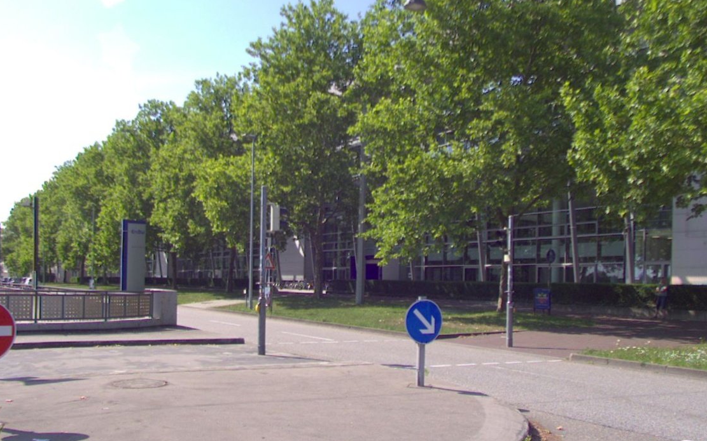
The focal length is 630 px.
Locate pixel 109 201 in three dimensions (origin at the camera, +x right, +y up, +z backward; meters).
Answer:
(-24.18, 1.83, -61.52)

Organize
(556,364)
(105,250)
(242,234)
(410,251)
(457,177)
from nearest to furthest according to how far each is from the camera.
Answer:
(556,364) < (457,177) < (410,251) < (242,234) < (105,250)

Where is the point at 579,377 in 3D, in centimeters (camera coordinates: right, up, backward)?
(414, -283, -1187)

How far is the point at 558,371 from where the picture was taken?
507 inches

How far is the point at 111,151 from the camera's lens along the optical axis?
5689 centimetres

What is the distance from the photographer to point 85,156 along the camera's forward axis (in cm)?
7095

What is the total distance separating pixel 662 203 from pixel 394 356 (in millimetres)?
8772

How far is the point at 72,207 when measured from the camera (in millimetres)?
67746

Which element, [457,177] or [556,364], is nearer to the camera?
[556,364]

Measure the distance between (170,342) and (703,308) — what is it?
22.9 metres

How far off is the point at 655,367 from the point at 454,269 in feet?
145

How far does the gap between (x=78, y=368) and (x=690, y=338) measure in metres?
18.6

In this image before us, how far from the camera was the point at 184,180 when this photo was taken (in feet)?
142

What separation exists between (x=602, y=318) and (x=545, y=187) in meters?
6.93

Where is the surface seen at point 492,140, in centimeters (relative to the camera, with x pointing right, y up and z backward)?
(470, 261, -2243)

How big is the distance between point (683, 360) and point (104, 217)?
50.9 meters

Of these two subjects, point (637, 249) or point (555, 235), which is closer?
point (637, 249)

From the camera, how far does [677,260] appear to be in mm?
40246

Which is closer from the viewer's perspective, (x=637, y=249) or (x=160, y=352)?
(x=160, y=352)

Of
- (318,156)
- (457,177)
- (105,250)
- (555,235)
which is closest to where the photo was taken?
(457,177)

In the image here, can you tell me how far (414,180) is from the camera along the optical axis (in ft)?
78.3

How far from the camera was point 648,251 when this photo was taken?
144ft

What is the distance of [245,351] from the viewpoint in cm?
1431
